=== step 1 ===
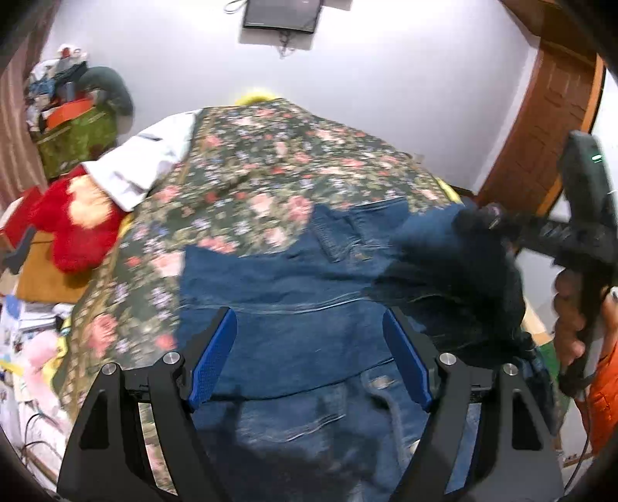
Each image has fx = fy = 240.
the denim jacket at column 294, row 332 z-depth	28.2cm
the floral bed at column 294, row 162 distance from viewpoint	60.4cm
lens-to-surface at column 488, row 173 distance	177.3cm
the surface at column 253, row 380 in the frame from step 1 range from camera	23.4cm
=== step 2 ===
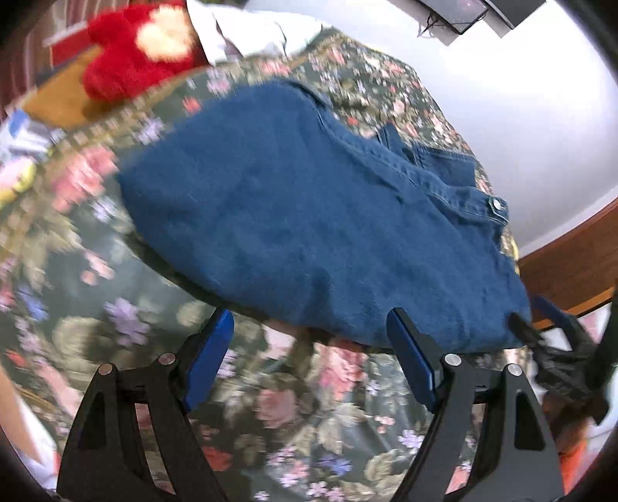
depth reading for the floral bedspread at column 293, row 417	15.5cm
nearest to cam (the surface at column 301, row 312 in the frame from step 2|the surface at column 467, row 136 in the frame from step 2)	the surface at column 301, row 312 in the frame from step 2
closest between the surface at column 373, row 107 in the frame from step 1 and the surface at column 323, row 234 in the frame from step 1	the surface at column 323, row 234 in the frame from step 1
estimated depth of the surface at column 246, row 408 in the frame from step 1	21.1cm
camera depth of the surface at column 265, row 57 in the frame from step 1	103.6cm
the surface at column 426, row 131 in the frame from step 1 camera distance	153.7cm
